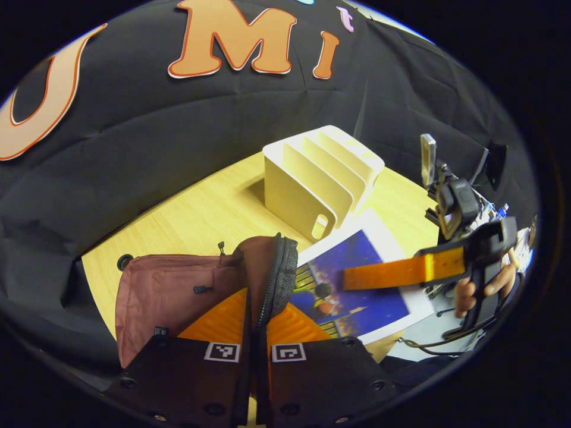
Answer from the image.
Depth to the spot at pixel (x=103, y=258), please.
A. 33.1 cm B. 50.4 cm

A. 33.1 cm

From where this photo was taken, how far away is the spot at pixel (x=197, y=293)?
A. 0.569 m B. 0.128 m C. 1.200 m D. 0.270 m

D. 0.270 m

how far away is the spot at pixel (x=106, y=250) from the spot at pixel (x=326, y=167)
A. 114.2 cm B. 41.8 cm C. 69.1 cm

C. 69.1 cm

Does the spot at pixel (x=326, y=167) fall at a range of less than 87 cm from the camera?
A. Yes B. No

A. Yes

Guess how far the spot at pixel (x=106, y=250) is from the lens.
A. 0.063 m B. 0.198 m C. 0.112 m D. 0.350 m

D. 0.350 m

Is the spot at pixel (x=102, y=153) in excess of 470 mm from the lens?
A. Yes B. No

B. No

